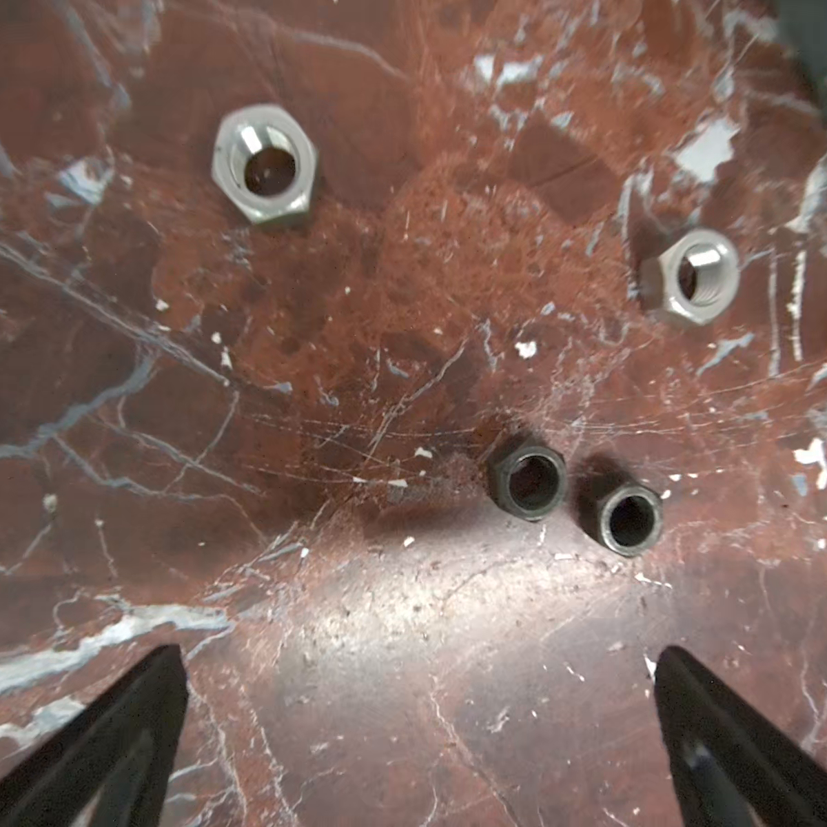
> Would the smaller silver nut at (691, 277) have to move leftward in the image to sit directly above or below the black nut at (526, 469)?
Yes.
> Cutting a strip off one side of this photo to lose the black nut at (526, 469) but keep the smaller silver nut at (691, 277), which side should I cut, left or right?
Left.
